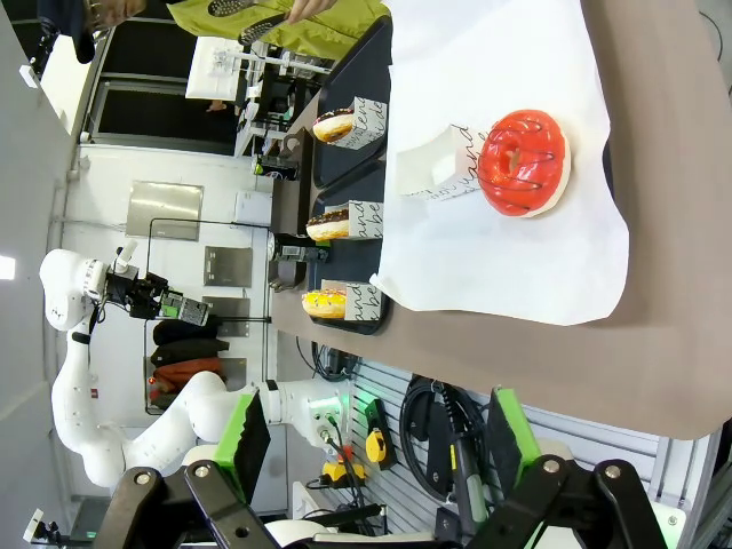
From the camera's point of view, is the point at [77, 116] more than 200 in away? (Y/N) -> N
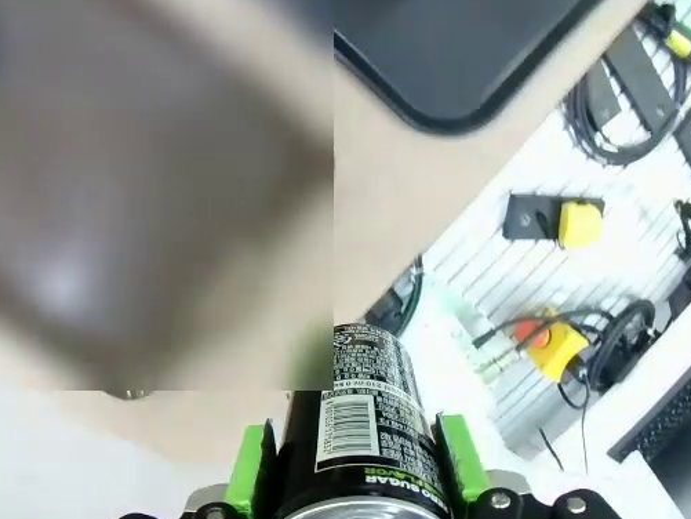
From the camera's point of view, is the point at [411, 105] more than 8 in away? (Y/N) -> Y
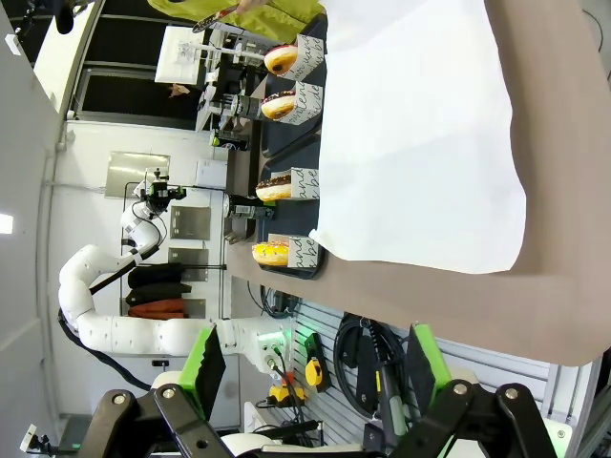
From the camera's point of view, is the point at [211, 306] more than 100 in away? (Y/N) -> Y
